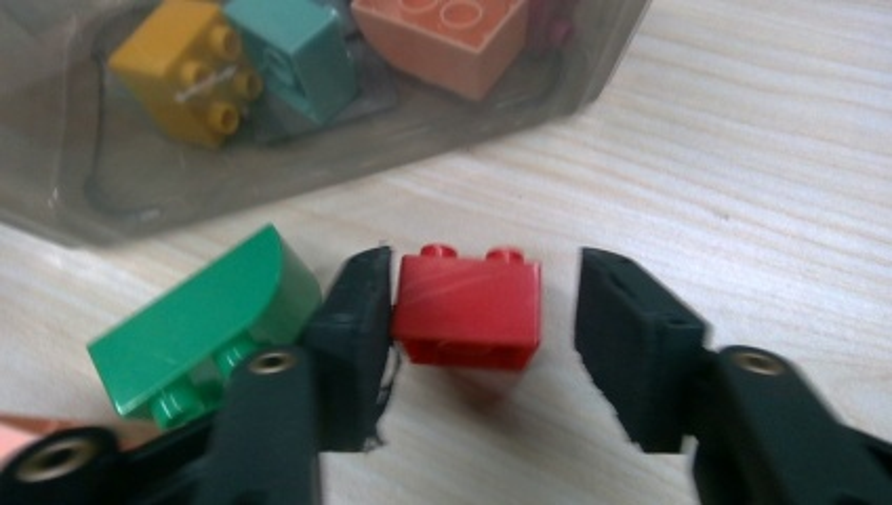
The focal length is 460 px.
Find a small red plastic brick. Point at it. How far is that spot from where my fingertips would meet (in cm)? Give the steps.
Where the fingertips would meet: at (481, 278), depth ≈ 11.2 cm
Small red plastic brick: at (470, 310), depth ≈ 8.8 cm
Ahead = object depth - fingertip depth = 8.8 - 11.2 = -2.4 cm
Right of the fingertips ≈ -0.4 cm
Down from the fingertips ≈ 0.5 cm
Total distance = √(ahead² + right² + down²) = √((-2.4)² + (-0.4)² + 0.5²) = 2.5 cm
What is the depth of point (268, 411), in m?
0.057
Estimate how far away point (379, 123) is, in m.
0.129
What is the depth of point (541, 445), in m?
0.115
